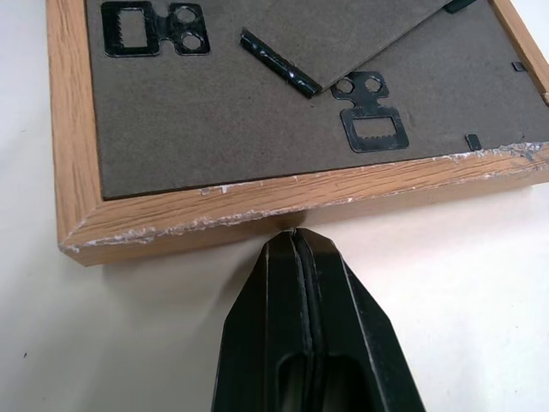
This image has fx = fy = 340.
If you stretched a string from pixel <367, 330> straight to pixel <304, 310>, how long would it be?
12 millimetres

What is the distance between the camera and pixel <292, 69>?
99 millimetres

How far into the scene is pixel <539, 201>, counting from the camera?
142 millimetres

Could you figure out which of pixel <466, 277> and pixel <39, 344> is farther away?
pixel <466, 277>

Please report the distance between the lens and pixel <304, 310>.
64 millimetres

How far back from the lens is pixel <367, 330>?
61 millimetres

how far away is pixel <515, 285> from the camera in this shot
121 millimetres

